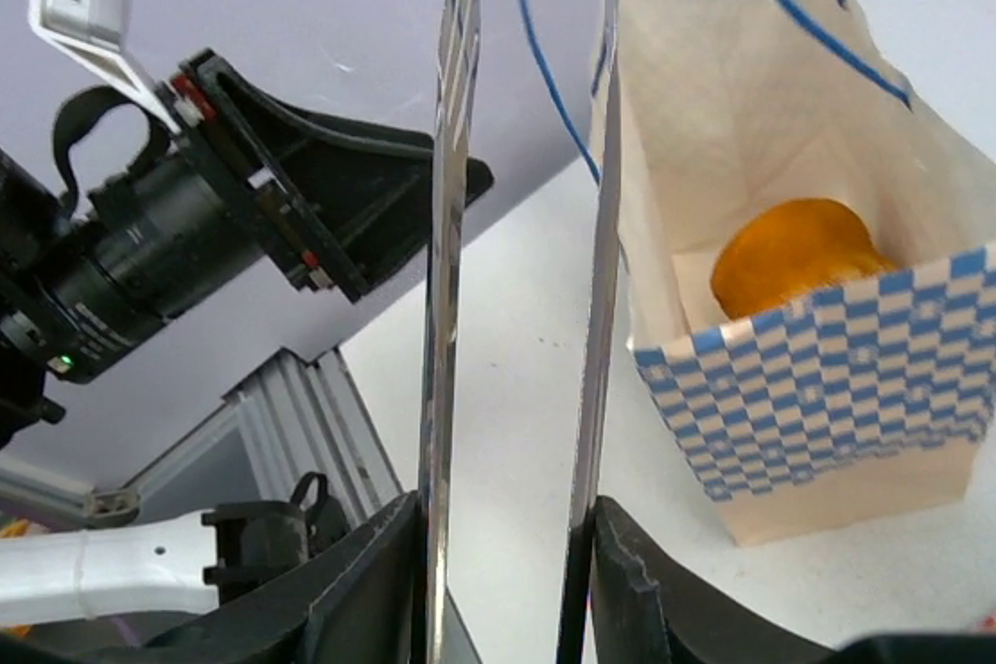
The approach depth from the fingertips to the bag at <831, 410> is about 13.6 centimetres.
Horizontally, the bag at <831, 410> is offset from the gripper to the right.
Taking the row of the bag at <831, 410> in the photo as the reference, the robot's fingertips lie below it.
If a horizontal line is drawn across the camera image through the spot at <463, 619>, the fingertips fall above it.
